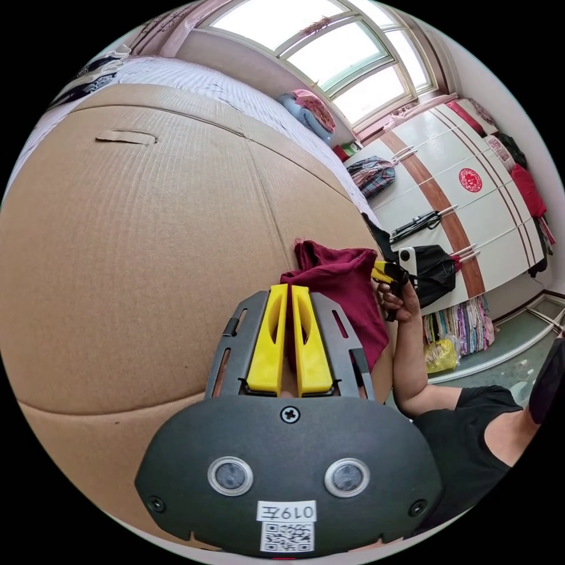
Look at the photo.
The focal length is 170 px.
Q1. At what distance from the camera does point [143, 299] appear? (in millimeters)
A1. 126 millimeters.

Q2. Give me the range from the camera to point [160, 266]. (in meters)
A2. 0.147 meters.

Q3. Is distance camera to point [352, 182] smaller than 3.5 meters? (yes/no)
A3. Yes.

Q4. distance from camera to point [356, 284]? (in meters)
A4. 0.372 meters.

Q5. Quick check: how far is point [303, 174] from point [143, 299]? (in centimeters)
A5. 63.5 centimeters.

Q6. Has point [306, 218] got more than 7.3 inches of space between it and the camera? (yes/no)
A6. Yes.

